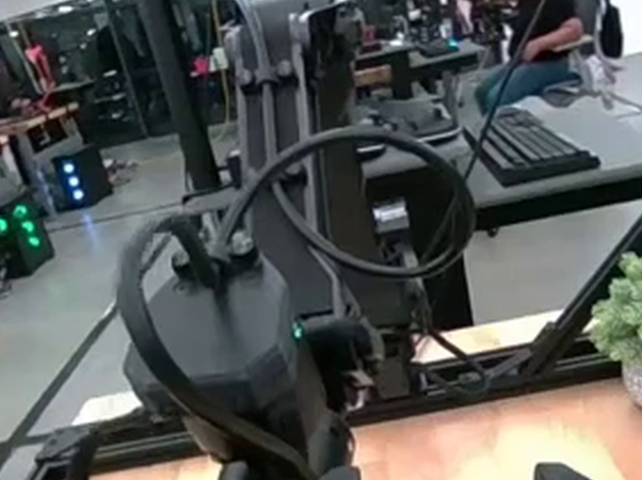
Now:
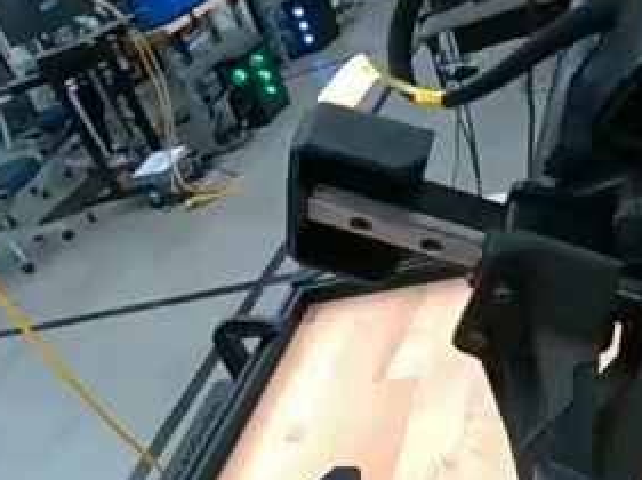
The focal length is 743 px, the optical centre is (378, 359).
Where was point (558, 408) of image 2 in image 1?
moved
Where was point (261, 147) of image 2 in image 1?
[19, 299]
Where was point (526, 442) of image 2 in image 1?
moved
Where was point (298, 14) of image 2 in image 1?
[68, 170]
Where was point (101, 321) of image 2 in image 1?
out of view
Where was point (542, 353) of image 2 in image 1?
out of view
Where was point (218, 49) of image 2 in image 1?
out of view
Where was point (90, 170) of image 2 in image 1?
out of view
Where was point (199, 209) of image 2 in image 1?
out of view
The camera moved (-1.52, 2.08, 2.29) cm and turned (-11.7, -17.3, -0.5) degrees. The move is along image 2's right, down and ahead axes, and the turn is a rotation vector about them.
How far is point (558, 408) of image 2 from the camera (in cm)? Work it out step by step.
Same point in image 1: it moved, so can't triangulate
Estimated depth ≈ 17.3 cm
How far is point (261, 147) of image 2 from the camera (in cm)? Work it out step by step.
Same point in image 1: (19, 299)
Lens distortion: small
With the camera's turn undone = (19, 299) rotated by (11.7, 17.3, 0.5) degrees = (261, 151)
Disparity in y = 151 - 147 = 4 px, too small to triangulate
Estimated depth ≈ 461.4 cm
